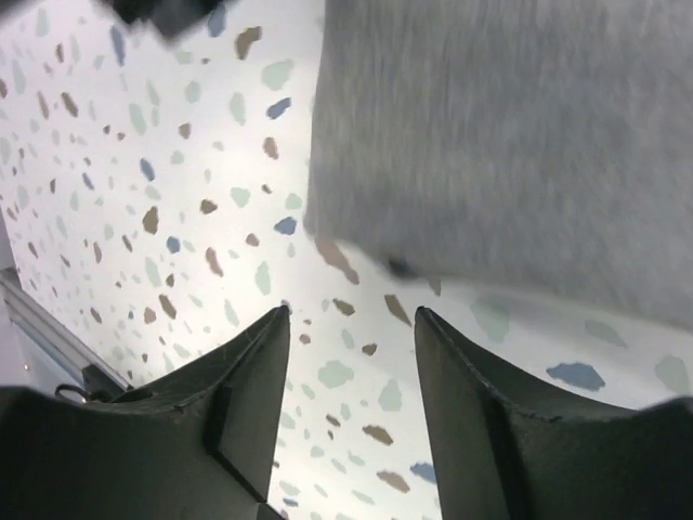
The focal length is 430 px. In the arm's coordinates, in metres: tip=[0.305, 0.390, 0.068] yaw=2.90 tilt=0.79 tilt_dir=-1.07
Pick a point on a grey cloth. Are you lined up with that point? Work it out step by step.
Grey cloth: pixel (504, 141)
Spot straight below the gripper: (414, 277)
Gap right in the picture ≈ 0.034 m
Gap up in the picture ≈ 0.059 m
Picture right, in the arm's axes = (cos(yaw), sin(yaw)) = (cos(2.90), sin(2.90)) = (-0.971, 0.239)
Picture up, in the arm's axes = (-sin(yaw), cos(yaw)) = (-0.239, -0.971)
Move = gap right * picture right + gap up * picture up = 0.034 * (-0.971, 0.239) + 0.059 * (-0.239, -0.971) = (-0.047, -0.049) m
New position = tip + move = (0.305, 0.390) + (-0.047, -0.049) = (0.258, 0.341) m
Length of the move = sqrt((-0.047)^2 + (-0.049)^2) = 0.068 m
Lined up (within 0.02 m)? 0.068 >= 0.02, so no
